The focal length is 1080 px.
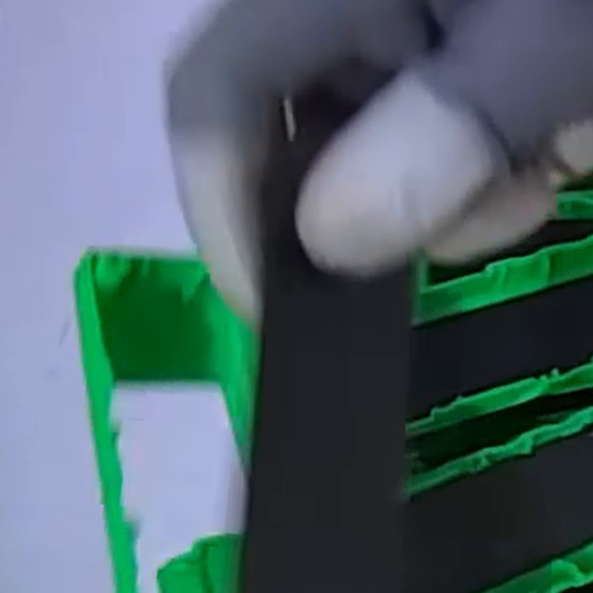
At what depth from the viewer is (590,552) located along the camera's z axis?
0.306 m

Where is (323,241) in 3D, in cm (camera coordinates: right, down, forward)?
(0.4, -0.9, 17.0)

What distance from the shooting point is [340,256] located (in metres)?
0.171

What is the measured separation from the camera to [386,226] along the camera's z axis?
0.170 metres

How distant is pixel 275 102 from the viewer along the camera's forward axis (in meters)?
0.170

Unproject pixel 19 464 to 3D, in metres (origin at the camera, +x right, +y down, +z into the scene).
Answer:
(-0.089, 0.053, 0.360)

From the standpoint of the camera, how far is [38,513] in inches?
14.03

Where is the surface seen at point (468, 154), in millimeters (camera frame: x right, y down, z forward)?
(27, -23, 170)

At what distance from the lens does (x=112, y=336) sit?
0.759 ft

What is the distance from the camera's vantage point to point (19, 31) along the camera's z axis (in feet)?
1.318

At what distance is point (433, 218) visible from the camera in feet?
0.560

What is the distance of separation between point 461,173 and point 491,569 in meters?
0.181

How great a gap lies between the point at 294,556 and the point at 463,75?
18.7 centimetres

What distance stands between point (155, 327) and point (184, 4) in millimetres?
217

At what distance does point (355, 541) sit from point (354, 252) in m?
0.169

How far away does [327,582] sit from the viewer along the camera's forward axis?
1.040ft
